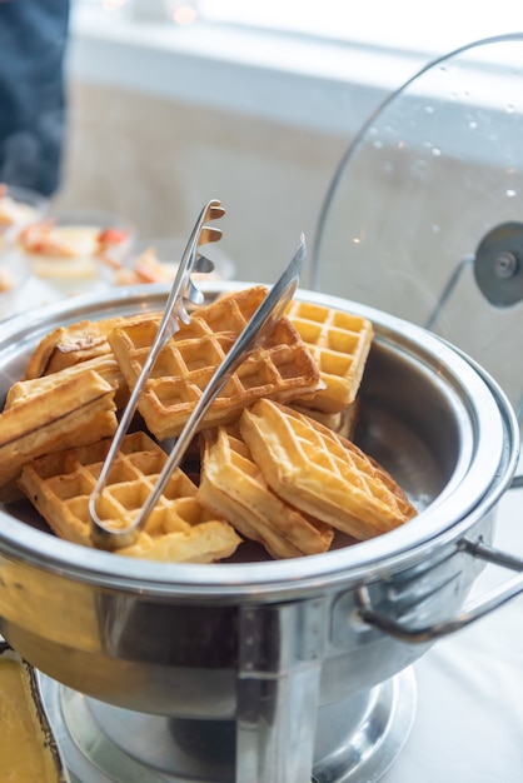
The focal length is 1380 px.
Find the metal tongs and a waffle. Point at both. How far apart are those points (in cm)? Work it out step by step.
Metal tongs: pixel (209, 393), depth ≈ 84.9 cm
Waffle: pixel (125, 502), depth ≈ 85.8 cm
Difference in the image plane ≈ 8.5 cm
Depth difference = 85.8 − 84.9 = 0.9 cm
Total distance = √(difference in the image plane² + depth difference²) = √(8.5² + 0.9²) = 8.5 cm
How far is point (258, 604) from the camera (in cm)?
74.3
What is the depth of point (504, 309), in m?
1.087
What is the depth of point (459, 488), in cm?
82.2
